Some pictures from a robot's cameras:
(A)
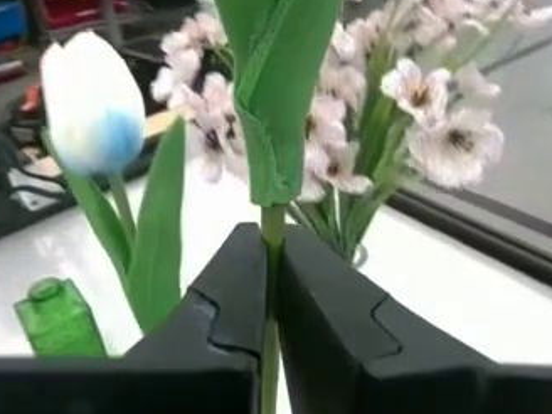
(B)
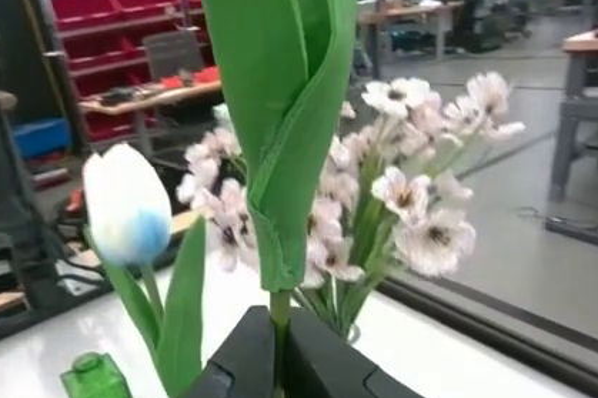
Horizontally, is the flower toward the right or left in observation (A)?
left
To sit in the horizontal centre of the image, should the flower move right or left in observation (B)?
right
